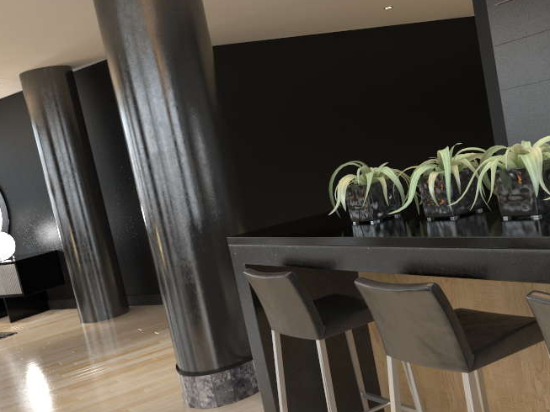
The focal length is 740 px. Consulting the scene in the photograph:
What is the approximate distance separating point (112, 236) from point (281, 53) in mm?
2975

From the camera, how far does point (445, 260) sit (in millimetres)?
2109

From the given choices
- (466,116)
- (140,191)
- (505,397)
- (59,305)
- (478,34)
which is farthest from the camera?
(466,116)

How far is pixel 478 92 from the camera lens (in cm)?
1065

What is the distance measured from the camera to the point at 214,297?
4.34 metres

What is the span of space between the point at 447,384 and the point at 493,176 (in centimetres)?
132

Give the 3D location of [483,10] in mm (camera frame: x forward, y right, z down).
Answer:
(5879, 1625, -1516)

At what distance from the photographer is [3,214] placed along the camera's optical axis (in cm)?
987

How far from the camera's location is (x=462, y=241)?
203 centimetres

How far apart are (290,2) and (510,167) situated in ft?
17.3

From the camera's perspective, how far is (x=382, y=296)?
220cm

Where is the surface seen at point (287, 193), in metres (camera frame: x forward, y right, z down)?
(9.08, 0.16, -0.14)

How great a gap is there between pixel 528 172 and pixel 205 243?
252cm

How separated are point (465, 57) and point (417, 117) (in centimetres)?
124

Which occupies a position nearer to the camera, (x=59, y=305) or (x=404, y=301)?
(x=404, y=301)

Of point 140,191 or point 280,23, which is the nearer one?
point 140,191

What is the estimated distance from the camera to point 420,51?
1015cm

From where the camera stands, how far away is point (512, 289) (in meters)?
2.70

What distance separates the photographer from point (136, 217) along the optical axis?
833 centimetres

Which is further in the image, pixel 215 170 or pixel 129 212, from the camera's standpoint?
pixel 129 212

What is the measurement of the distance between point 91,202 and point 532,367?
614 centimetres

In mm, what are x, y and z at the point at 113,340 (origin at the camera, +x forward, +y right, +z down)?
(6917, -1513, 1258)

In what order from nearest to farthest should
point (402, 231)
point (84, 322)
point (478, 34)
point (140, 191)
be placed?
point (402, 231) → point (140, 191) → point (478, 34) → point (84, 322)
